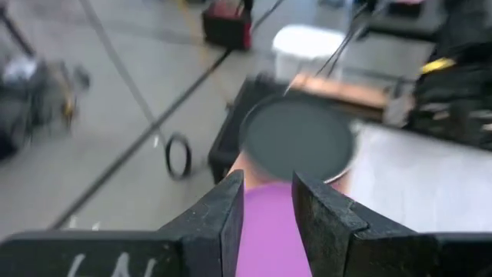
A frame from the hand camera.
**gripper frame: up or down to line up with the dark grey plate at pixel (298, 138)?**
Down

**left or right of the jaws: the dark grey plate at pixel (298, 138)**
Right

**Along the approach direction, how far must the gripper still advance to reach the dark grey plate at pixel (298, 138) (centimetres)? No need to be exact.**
32 cm

